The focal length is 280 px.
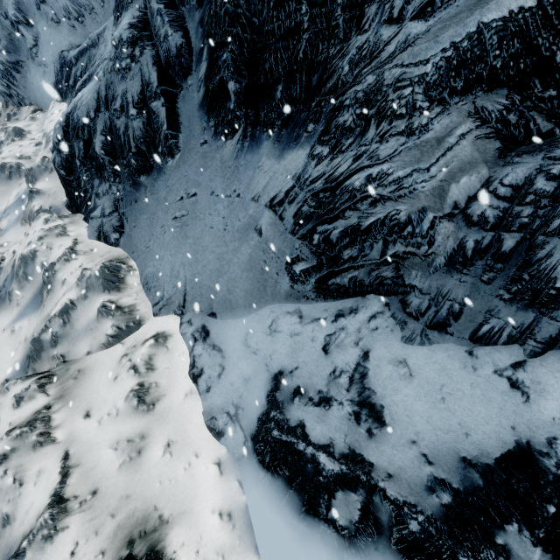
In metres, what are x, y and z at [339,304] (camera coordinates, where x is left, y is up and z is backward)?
(-0.85, -0.35, -3.96)

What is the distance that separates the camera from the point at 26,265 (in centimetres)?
647

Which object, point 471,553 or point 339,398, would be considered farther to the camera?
point 339,398

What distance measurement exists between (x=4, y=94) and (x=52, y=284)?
18.2 metres

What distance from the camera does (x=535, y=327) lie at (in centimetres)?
273

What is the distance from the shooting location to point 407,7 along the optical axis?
134 inches

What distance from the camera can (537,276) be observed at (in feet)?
8.71

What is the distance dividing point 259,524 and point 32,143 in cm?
1593

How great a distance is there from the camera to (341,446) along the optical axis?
2949 mm

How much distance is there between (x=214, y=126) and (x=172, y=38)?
2.93 metres

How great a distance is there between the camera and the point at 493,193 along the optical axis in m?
2.85

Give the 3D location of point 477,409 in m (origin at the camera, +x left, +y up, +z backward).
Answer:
(-1.96, -1.28, -2.78)

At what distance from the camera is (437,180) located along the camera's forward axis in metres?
3.05

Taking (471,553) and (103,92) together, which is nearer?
(471,553)

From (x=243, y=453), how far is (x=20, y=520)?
2.84 m

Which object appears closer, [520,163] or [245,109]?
[520,163]

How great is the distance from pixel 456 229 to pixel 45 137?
1581 centimetres

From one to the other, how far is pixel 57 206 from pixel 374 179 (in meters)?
9.35

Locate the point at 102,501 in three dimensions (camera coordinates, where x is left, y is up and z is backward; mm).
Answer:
(2205, -2760, -3484)

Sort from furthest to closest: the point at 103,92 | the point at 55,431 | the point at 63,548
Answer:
1. the point at 103,92
2. the point at 55,431
3. the point at 63,548

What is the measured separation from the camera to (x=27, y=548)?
10.3ft

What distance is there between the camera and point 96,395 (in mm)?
4426

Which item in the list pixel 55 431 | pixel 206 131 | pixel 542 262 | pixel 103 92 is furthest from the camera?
pixel 103 92
